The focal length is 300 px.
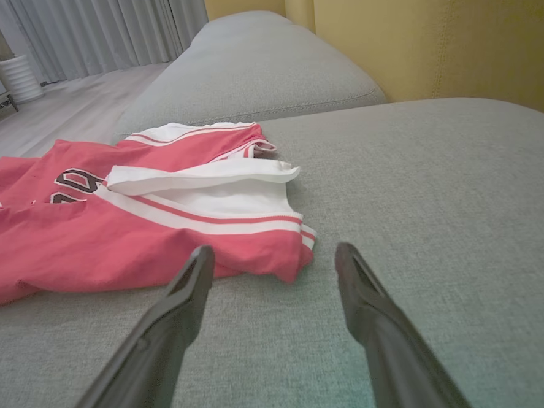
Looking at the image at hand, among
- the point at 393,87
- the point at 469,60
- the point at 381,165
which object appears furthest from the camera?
the point at 393,87

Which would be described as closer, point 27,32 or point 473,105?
point 473,105

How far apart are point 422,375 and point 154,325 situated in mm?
61

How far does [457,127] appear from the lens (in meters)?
0.305

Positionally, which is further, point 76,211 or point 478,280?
point 76,211

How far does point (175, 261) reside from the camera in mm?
167

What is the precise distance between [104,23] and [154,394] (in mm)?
4008

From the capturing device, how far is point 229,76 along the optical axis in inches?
25.83

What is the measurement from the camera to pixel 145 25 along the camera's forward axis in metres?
3.206

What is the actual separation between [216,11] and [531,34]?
101.23 inches

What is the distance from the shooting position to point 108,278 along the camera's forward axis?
162 mm

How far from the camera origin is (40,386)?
0.136 m

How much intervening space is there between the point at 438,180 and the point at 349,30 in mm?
805

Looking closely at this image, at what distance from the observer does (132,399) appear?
0.176 feet

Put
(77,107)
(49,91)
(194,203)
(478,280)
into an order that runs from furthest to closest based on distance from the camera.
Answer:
(49,91) > (77,107) > (194,203) > (478,280)

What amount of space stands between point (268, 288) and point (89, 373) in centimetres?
9.8

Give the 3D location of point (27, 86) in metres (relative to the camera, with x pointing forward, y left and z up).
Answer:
(2.711, 2.182, 1.055)

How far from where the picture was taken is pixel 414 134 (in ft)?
0.987

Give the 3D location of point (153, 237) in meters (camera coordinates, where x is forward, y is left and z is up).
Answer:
(0.171, 0.067, -0.019)

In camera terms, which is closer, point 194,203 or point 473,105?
point 194,203

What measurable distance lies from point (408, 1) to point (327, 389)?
625 mm

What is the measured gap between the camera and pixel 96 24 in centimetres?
317.3

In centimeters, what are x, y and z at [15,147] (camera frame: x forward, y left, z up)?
(171.2, 147.0, 32.4)
